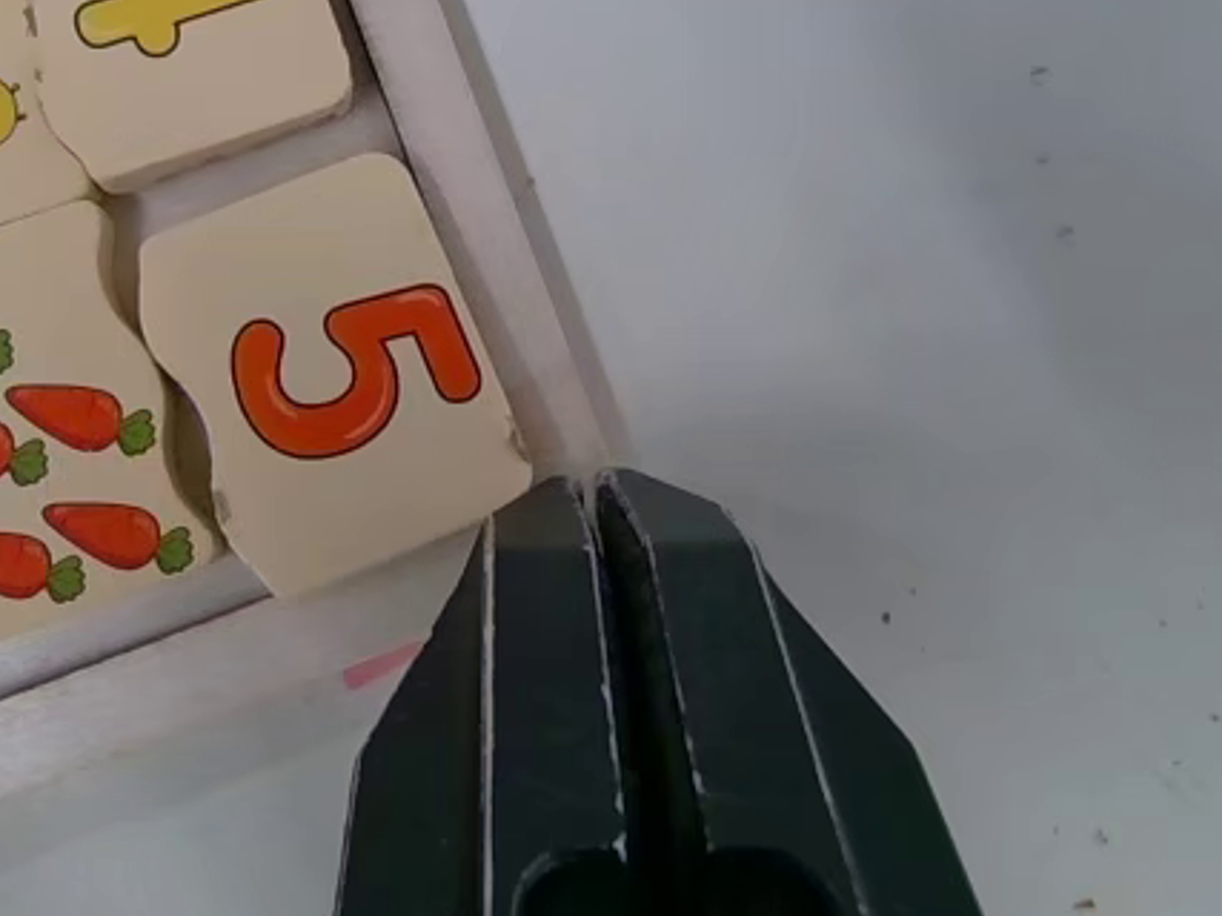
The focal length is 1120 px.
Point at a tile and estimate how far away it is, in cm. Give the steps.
Pixel: (304, 313)
Edge pixels: (258, 198), (400, 554)
Span in the image = sqrt((400 - 258)**2 + (554 - 198)**2) = 383 px
True span ~ 3.6 cm
Distance = focal length * true span / span in the image = 1120 * 3.6 / 383 = 10.5 cm
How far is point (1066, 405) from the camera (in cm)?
11.0
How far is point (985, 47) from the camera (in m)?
0.111
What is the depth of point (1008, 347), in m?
0.110
